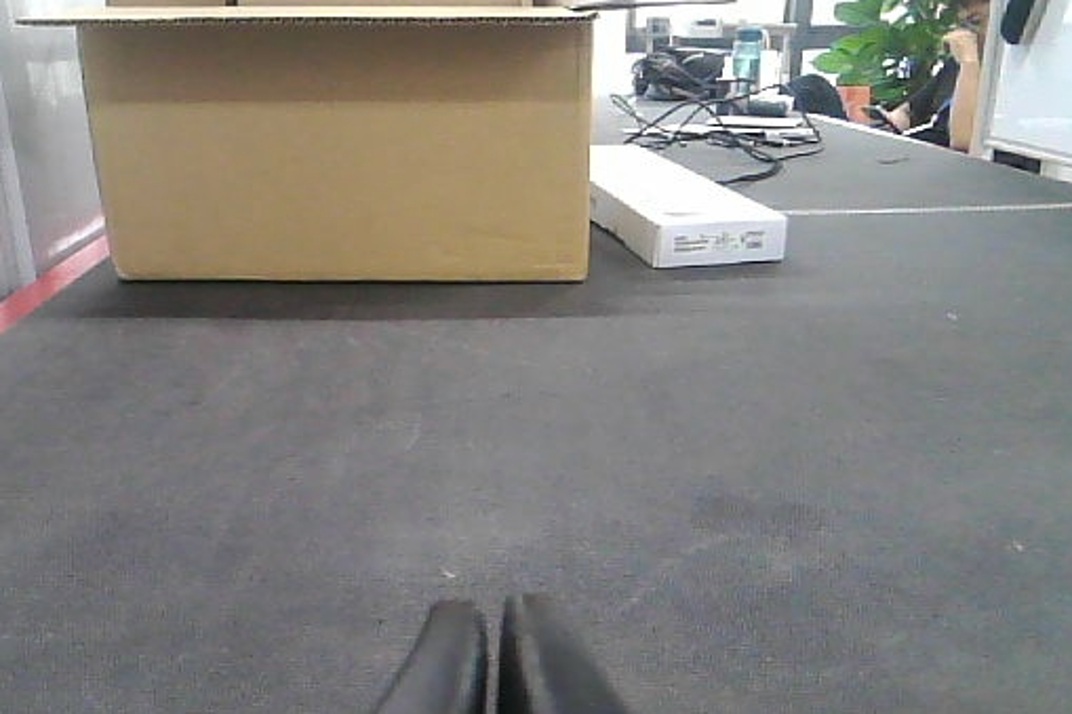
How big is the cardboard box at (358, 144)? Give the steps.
Actual size: about 44.6 cm
Edge pixels: (93, 144), (588, 144)
Size in pixels = 588 - 93 = 495 px
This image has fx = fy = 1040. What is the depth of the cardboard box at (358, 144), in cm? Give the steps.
Distance from the camera = focal length * actual size / size in pixels = 1040 * 44.6 / 495 = 93.7 cm
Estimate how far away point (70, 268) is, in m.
1.082
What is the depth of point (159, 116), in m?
0.933
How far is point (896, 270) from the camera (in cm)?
103.3
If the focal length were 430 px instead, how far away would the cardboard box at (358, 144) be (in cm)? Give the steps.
Distance from the camera = focal length * actual size / size in pixels = 430 * 44.6 / 495 = 38.7 cm
